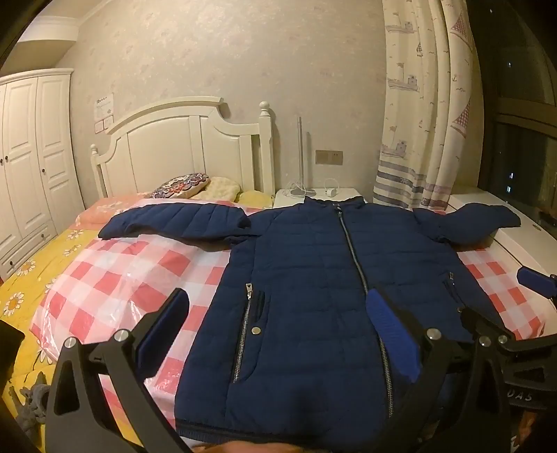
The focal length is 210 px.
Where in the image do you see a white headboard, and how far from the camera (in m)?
(180, 146), 1.264 m

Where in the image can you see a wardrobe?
[31, 156]

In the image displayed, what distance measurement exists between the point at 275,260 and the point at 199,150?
1131mm

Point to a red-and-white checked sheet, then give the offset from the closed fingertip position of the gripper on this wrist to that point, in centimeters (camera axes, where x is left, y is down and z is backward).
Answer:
[115, 275], offset (33.5, 6.2, -21.6)

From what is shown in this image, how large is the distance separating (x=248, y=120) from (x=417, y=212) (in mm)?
1092

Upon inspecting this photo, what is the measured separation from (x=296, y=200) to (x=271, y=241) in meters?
0.760

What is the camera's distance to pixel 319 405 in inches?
6.91

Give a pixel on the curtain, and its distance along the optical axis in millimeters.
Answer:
[425,104], 657 millimeters

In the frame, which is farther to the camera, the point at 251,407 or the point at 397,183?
the point at 397,183

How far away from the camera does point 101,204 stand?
3.971ft

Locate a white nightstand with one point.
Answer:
(313, 194)

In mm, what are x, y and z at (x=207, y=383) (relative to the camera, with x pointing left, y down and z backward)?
(85, 189, -203)

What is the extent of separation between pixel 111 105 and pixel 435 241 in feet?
7.070

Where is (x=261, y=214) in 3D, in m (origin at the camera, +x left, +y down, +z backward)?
(0.048, -0.043, -0.644)

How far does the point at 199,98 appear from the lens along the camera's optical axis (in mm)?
1111

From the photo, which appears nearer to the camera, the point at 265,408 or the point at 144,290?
the point at 265,408

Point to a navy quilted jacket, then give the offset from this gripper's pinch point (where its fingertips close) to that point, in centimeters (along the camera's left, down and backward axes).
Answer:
(306, 279), offset (-5.4, 5.6, -24.9)

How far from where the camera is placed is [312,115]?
118.6 centimetres

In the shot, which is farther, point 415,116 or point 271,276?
point 415,116

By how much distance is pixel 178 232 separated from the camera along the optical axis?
487mm

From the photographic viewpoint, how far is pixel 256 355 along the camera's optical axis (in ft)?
0.816

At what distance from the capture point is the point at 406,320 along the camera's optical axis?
7.2cm

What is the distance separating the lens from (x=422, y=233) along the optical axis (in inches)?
19.25
